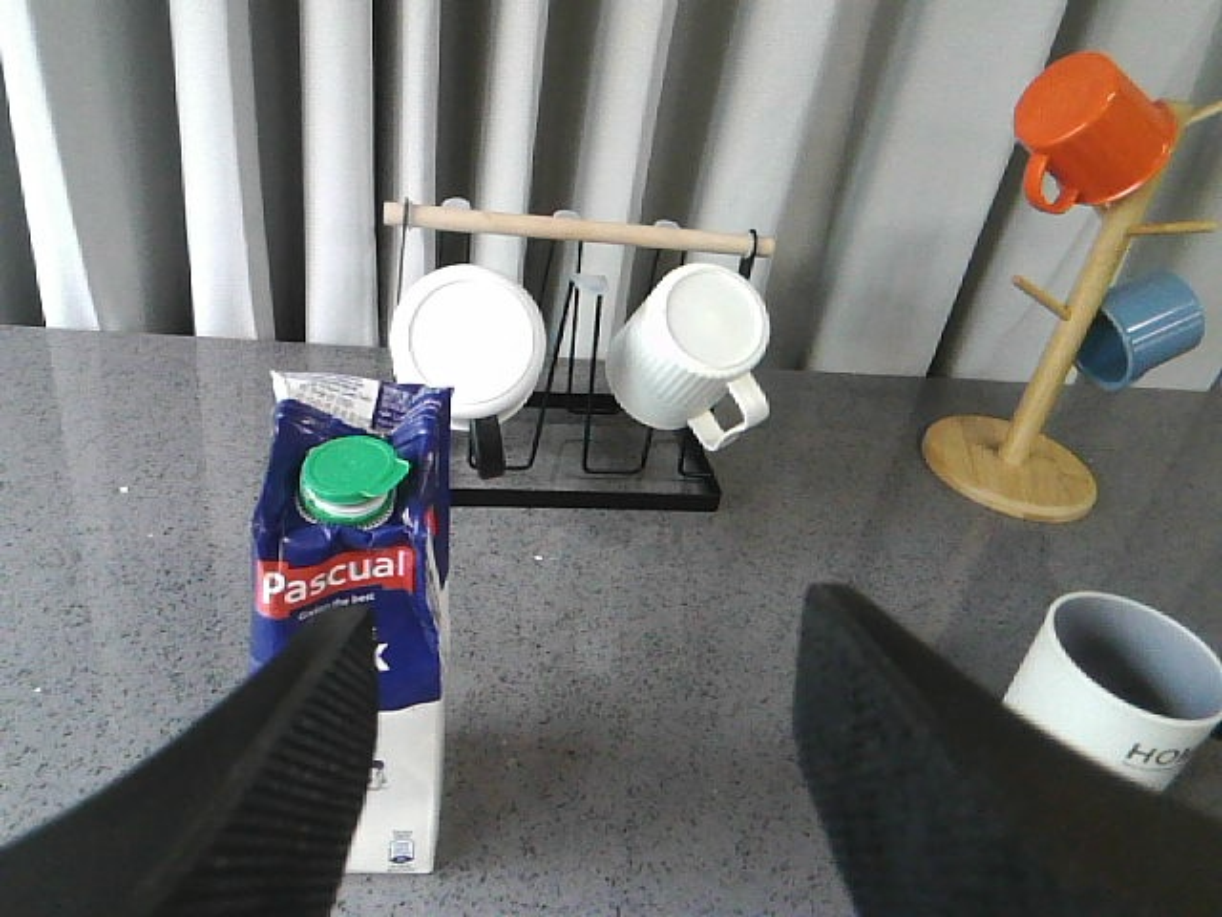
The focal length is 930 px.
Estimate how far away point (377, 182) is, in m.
0.705
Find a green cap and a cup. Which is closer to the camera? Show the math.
Green cap: pixel (350, 472), depth: about 30.7 cm
Cup: pixel (1096, 134), depth: about 57.4 cm
Comparison: 30.7 < 57.4
Closer: green cap
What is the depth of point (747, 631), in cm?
55.4
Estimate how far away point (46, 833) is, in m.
0.069
